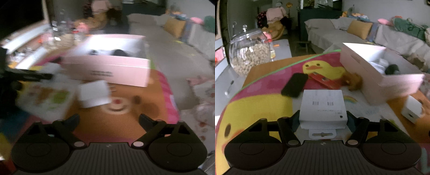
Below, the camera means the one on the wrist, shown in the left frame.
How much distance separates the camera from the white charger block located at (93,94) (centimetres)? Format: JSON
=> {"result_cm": 18.2}
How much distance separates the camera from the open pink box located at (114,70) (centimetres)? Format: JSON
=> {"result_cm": 20.7}
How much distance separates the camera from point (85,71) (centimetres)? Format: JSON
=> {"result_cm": 22.9}
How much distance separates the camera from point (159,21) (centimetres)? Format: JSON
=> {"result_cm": 143.4}
